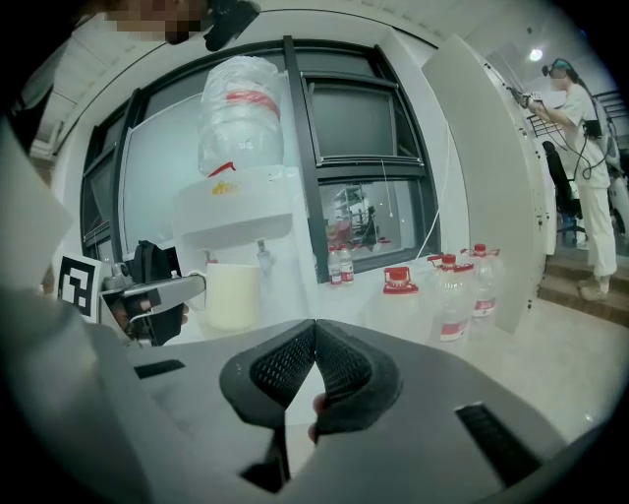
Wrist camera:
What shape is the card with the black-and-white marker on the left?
It is roughly square.
Check whether the spot at x=451, y=239 lies at a greater depth than the spot at x=408, y=223. (yes/no)
no
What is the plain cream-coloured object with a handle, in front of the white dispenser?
A mug.
Compute the depth of the spot at x=301, y=159 in camera coordinates.
approx. 819 millimetres
In terms of distance to the camera, which is greater: the cup at x=233, y=295 or the tap at x=262, y=258?
the tap
How far from the cup at x=233, y=295 is the tap at x=262, y=258?
approx. 99 millimetres
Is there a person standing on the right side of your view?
Yes, there is.
